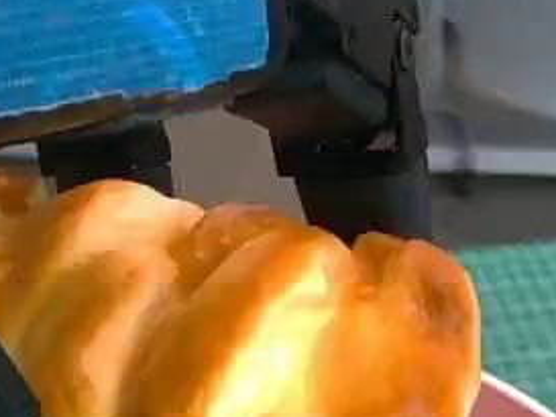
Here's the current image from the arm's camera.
In three-dimensional space, how far apart are the surface at (536, 312) and the surface at (475, 31)? (Unit: millimeters) Tell me briefly.
=> About 651 millimetres apart.
I'm trying to tell which is farther from the camera, the surface at (475, 31) or the surface at (481, 186). Tell me briefly.
=> The surface at (481, 186), by depth.
Roughly how far is the surface at (481, 186) from the surface at (530, 308) in the actual scene? (Unit: millimeters) Answer in a sentence.
=> They're about 1148 millimetres apart.
Determine whether the surface at (536, 312) is located at a distance greater than 300 millimetres from the camera.
=> yes
distance camera the surface at (530, 308)
(Unit: millimeters) Tell me briefly.
=> 395 millimetres from the camera.
